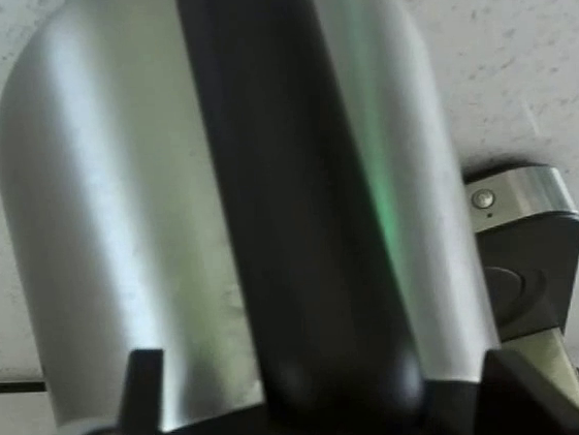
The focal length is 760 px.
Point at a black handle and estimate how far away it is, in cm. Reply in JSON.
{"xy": [329, 328], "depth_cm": 15.0}
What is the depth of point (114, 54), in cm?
20.5
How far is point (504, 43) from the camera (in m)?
0.283
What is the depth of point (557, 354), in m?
0.469
